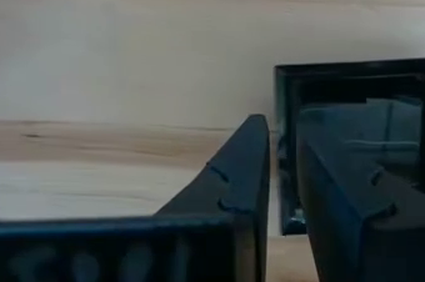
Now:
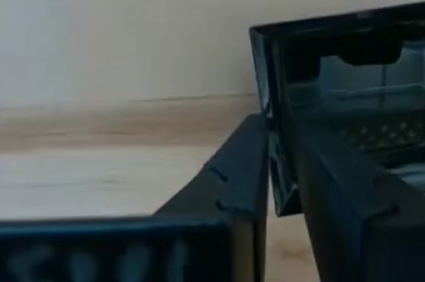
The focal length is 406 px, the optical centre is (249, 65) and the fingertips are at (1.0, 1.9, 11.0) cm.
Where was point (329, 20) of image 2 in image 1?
[341, 66]
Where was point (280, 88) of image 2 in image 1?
[294, 120]
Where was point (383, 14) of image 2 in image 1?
[385, 65]
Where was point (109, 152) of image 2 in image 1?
[139, 170]
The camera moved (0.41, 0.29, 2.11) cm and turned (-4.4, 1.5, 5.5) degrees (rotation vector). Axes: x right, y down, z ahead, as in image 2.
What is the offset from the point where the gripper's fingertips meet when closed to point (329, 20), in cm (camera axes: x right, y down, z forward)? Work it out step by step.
Match in image 1: (341, 66)
Lens distortion: small
With the camera's turn undone = (341, 66) rotated by (4.4, -1.5, -5.5) degrees = (328, 27)
Shift in y = 27 - 20 = 7 px, too small to triangulate
Estimated depth ~ 11.1 cm
Right of the camera = (x - centre x) * depth / focal length = (329 - 249) * 11.1 / 406 = 2.2 cm
Down from the camera = (y - centre y) * depth / focal length = (20 - 65) * 11.1 / 406 = -1.2 cm
Offset = (right, down, depth) - fingertips = (2.2, -1.2, 11.1) - (1.0, 1.9, 11.0) = (1.2, -3.1, 0.1) cm
Between the fingers? no
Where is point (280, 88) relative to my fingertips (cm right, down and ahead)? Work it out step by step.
Match in image 1: (294, 120)
Lens distortion: small
With the camera's turn undone = (294, 120) rotated by (4.4, -1.5, -5.5) degrees = (287, 84)
Shift in x = 287 - 280 = 7 px, too small to triangulate
Estimated depth ~ 11.4 cm
Right of the camera = (x - centre x) * depth / focal length = (280 - 249) * 11.4 / 406 = 0.9 cm
Down from the camera = (y - centre y) * depth / focal length = (88 - 65) * 11.4 / 406 = 0.6 cm
Offset = (right, down, depth) - fingertips = (0.9, 0.6, 11.4) - (1.0, 1.9, 11.0) = (-0.1, -1.3, 0.4) cm
Between the fingers? maybe
